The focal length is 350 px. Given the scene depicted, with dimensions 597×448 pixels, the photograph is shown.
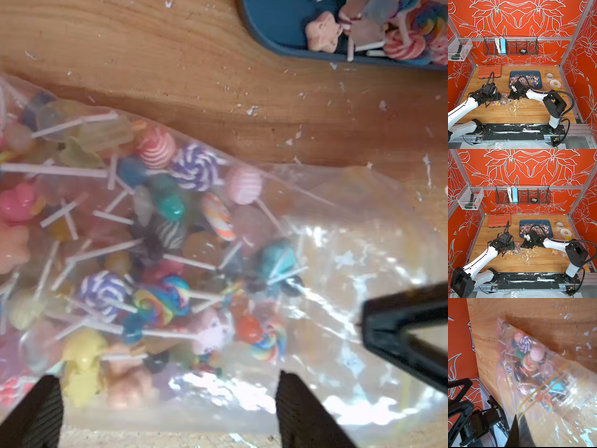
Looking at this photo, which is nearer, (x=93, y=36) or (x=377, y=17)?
(x=93, y=36)

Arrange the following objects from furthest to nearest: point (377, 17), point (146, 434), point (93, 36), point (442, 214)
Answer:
point (442, 214) → point (377, 17) → point (146, 434) → point (93, 36)

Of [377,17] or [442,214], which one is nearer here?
[377,17]

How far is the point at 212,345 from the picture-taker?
7.50 inches

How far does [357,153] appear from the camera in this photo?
0.26 metres

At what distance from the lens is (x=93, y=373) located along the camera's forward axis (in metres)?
0.17

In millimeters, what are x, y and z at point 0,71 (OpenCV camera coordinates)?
(-124, -79, 170)

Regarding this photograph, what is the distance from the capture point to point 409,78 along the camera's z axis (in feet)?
0.89

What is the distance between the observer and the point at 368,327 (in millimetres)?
164

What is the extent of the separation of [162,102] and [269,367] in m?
0.16

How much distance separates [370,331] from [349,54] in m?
0.16

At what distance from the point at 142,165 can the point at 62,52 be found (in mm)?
82

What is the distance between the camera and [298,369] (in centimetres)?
23.0

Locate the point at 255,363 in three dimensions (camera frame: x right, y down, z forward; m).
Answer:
(0.015, 0.071, 0.205)

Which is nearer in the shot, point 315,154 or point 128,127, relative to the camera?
point 128,127

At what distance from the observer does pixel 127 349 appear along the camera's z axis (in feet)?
0.56

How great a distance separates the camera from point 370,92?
0.26m

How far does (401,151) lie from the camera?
0.890 ft

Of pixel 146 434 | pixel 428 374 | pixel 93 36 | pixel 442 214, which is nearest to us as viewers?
pixel 428 374

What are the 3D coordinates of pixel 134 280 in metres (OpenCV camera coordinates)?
(-0.045, 0.026, 0.172)

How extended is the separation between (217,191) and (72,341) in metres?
0.10

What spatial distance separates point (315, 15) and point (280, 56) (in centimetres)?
3.4

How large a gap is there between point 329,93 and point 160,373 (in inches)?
7.80
